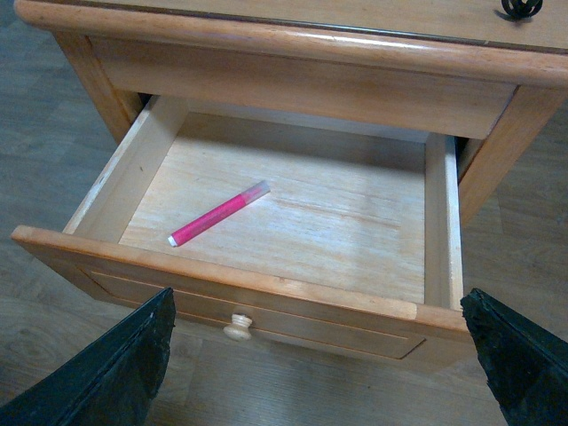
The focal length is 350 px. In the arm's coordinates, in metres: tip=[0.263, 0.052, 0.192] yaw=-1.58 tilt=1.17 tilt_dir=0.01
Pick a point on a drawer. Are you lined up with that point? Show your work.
Drawer: at (267, 286)
Where the gripper would land if it went straight down: (304, 417)
Error right in the image ~ -0.026 m
Error up in the image ~ 0.069 m
Image right, in the arm's axes = (cos(yaw), sin(yaw)) = (cos(-1.58), sin(-1.58)) = (-0.009, -1.000)
Image up, in the arm's axes = (-sin(yaw), cos(yaw)) = (1.000, -0.009)
Move = error right * image right + error up * image up = -0.026 * (-0.009, -1.000) + 0.069 * (1.000, -0.009) = (0.069, 0.025) m
New position = tip + move = (0.263, 0.052) + (0.069, 0.025) = (0.332, 0.077) m
Distance to move = sqrt(0.069**2 + 0.025**2) = 0.073 m
Lined up (within 0.02 m)? 0.073 >= 0.02, so no
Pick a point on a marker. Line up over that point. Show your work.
Marker: at (219, 214)
Where the gripper would land if it went straight down: (304, 417)
Error right in the image ~ -0.091 m
Error up in the image ~ 0.199 m
Image right, in the arm's axes = (cos(yaw), sin(yaw)) = (cos(-1.58), sin(-1.58)) = (-0.009, -1.000)
Image up, in the arm's axes = (-sin(yaw), cos(yaw)) = (1.000, -0.009)
Move = error right * image right + error up * image up = -0.091 * (-0.009, -1.000) + 0.199 * (1.000, -0.009) = (0.200, 0.089) m
New position = tip + move = (0.263, 0.052) + (0.200, 0.089) = (0.463, 0.141) m
Distance to move = sqrt(0.200**2 + 0.089**2) = 0.219 m
Already lined up (within 0.02 m)? 0.219 >= 0.02, so no
